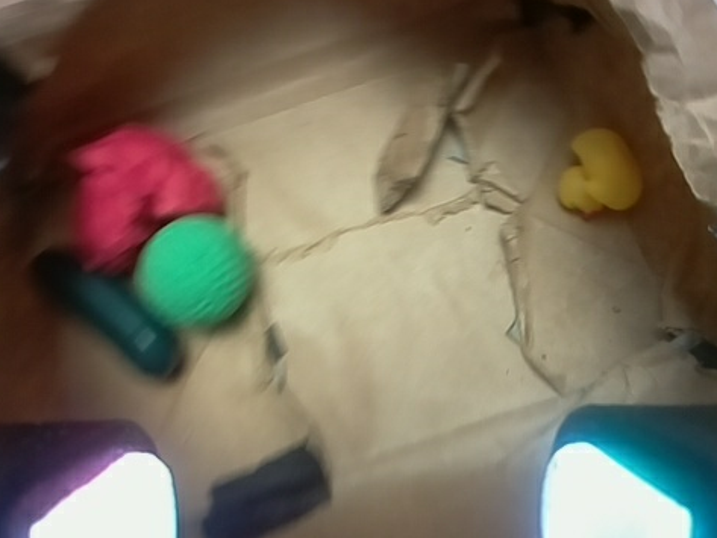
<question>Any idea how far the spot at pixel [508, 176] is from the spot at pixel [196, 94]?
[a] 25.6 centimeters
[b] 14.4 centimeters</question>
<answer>b</answer>
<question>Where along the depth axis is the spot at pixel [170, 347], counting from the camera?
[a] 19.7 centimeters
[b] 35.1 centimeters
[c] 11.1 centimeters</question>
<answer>a</answer>
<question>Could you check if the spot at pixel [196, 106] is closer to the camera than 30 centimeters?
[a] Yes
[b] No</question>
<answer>a</answer>
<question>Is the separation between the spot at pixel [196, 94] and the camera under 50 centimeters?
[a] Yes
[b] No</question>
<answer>a</answer>
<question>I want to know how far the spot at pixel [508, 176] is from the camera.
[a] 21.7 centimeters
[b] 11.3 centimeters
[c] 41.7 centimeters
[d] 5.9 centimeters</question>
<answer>a</answer>
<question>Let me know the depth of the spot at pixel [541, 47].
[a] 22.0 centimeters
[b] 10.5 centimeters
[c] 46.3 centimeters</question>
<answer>a</answer>
